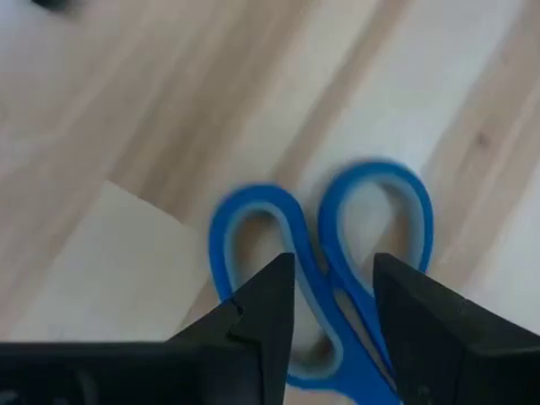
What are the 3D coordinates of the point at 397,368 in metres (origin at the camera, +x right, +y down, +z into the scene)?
(0.030, 0.039, 0.084)

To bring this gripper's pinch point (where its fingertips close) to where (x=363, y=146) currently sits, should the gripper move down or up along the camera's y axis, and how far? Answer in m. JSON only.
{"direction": "up", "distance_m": 0.038}

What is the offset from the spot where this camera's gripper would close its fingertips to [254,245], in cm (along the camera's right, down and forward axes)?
(-2.4, -0.5, 1.3)

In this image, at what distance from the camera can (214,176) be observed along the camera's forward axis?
118mm

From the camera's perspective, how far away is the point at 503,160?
124 mm

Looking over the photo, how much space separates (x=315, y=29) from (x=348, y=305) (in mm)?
91

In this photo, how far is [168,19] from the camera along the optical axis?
0.373 ft

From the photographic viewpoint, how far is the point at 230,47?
115 millimetres

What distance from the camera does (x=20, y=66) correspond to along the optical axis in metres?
0.112

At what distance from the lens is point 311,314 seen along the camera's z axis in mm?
124

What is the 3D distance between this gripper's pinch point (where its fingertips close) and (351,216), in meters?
0.022

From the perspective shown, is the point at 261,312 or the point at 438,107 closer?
the point at 261,312

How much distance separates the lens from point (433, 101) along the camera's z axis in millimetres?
121

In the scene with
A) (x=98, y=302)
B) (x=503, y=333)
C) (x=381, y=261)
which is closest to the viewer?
(x=503, y=333)

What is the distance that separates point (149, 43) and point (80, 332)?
93 mm

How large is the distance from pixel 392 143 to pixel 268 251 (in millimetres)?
55

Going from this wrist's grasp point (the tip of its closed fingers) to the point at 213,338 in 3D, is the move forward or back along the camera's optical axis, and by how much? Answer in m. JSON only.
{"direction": "back", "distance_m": 0.048}

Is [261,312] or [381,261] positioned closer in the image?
[261,312]

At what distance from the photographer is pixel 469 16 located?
0.119 meters

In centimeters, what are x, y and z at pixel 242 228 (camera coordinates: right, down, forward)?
(-0.9, 0.9, 12.0)

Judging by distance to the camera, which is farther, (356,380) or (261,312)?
(356,380)

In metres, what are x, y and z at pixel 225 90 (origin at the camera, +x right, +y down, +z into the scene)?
(-0.014, -0.035, 0.116)

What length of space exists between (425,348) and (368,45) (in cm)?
9.4

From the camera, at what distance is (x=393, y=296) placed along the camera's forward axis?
86mm

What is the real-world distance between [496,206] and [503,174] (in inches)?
0.46

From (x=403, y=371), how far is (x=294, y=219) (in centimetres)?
5.3

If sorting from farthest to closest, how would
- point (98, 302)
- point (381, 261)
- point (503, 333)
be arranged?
point (98, 302) → point (381, 261) → point (503, 333)
